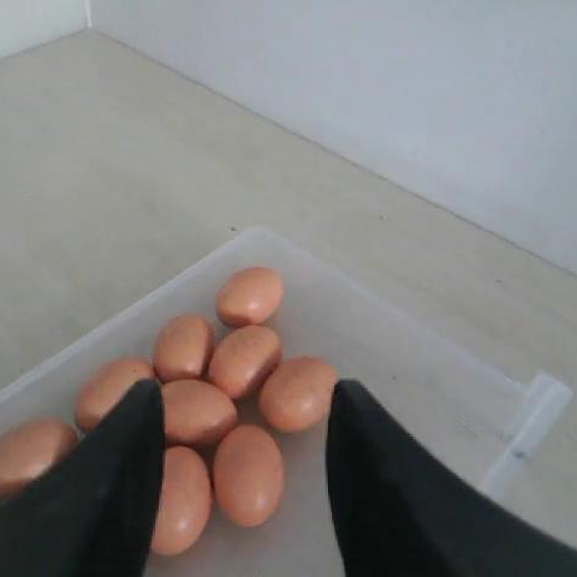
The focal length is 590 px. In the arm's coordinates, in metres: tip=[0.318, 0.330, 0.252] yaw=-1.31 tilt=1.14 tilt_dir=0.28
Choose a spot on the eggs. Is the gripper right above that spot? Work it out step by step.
Eggs: pixel (244, 356)
Spot straight below the gripper: below the picture
Gap right in the picture ≈ -0.005 m
Gap up in the picture ≈ 0.172 m
Picture right, in the arm's axes = (cos(yaw), sin(yaw)) = (cos(-1.31), sin(-1.31)) = (0.258, -0.966)
Picture up, in the arm's axes = (-sin(yaw), cos(yaw)) = (0.966, 0.258)
Move = gap right * picture right + gap up * picture up = -0.005 * (0.258, -0.966) + 0.172 * (0.966, 0.258) = (0.165, 0.049) m
Target = tip + move = (0.318, 0.330) + (0.165, 0.049) = (0.483, 0.379) m
Distance to move = sqrt(0.165^2 + 0.049^2) = 0.172 m
Lined up (within 0.02 m)? 0.172 >= 0.02, so no
